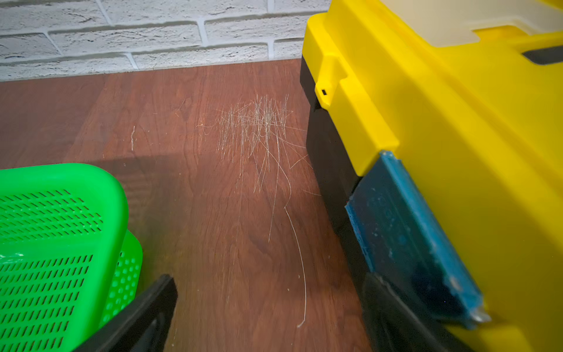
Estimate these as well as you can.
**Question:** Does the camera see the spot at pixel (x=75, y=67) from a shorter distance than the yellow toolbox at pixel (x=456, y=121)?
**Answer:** No.

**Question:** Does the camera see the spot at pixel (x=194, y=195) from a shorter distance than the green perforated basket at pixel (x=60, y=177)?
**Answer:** No.

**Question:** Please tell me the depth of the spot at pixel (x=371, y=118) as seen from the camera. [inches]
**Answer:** About 4in.

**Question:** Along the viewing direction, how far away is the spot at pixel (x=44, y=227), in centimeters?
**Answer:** About 20cm.

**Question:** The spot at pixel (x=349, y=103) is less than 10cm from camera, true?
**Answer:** No.

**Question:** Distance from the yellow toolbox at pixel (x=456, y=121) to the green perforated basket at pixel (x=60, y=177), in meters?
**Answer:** About 0.26m.

